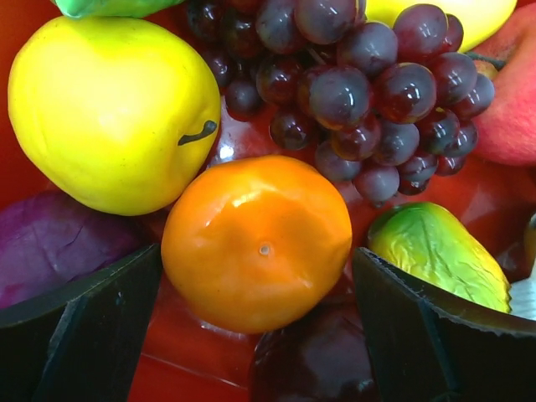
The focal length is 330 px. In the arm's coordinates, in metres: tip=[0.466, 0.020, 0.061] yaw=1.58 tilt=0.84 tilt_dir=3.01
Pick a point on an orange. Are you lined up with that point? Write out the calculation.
Orange: pixel (257, 238)
Where the gripper would land, going straight down: (255, 257)
Error right in the image ≈ -0.003 m
Error up in the image ≈ 0.012 m
Image right, in the arm's axes = (cos(yaw), sin(yaw)) = (cos(1.58), sin(1.58)) = (-0.009, 1.000)
Image up, in the arm's axes = (-sin(yaw), cos(yaw)) = (-1.000, -0.009)
Move = error right * image right + error up * image up = -0.003 * (-0.009, 1.000) + 0.012 * (-1.000, -0.009) = (-0.012, -0.003) m
Goal = tip + move = (0.466, 0.020) + (-0.012, -0.003) = (0.454, 0.017) m
Length of the move = sqrt((-0.012)^2 + (-0.003)^2) = 0.012 m
Lined up (within 0.02 m)? 0.012 < 0.02, so yes
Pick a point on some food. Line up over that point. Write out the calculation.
Food: pixel (114, 115)
Where the gripper would land, going straight down: (255, 257)
Error right in the image ≈ -0.051 m
Error up in the image ≈ 0.054 m
Image right, in the arm's axes = (cos(yaw), sin(yaw)) = (cos(1.58), sin(1.58)) = (-0.009, 1.000)
Image up, in the arm's axes = (-sin(yaw), cos(yaw)) = (-1.000, -0.009)
Move = error right * image right + error up * image up = -0.051 * (-0.009, 1.000) + 0.054 * (-1.000, -0.009) = (-0.054, -0.051) m
Goal = tip + move = (0.466, 0.020) + (-0.054, -0.051) = (0.412, -0.031) m
Length of the move = sqrt((-0.054)^2 + (-0.051)^2) = 0.074 m
Lined up already (within 0.02 m)? 0.074 >= 0.02, so no
